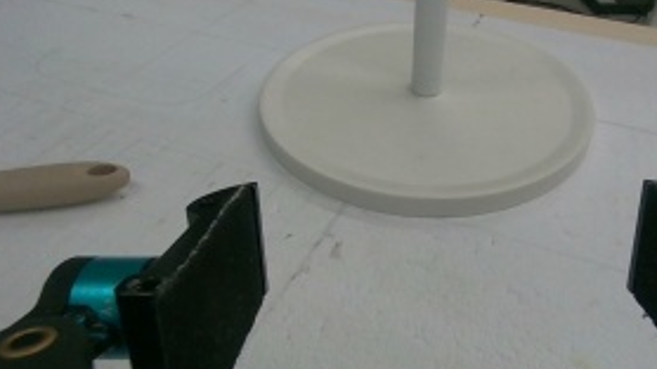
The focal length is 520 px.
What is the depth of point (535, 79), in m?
0.343
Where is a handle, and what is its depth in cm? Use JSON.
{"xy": [69, 183], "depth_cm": 25.0}
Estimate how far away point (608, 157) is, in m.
0.298
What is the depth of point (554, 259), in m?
0.240
